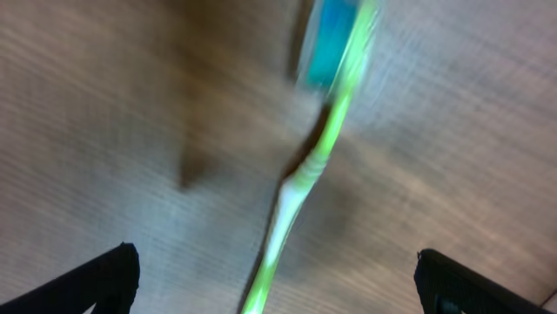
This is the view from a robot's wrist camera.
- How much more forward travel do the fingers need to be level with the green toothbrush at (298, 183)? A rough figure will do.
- 3 cm
